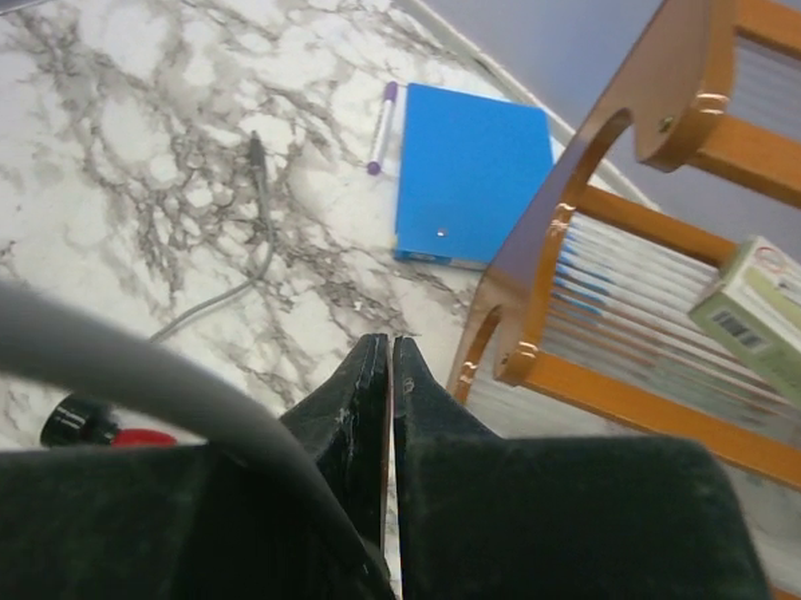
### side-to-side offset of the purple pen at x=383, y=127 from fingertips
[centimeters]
1.9cm left

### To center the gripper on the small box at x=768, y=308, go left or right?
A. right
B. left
A

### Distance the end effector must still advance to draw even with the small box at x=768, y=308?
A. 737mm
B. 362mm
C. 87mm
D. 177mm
C

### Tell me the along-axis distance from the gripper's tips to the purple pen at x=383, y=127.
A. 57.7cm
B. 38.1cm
B

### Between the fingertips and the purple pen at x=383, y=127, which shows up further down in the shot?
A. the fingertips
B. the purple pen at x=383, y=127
A

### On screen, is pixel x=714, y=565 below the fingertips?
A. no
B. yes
B

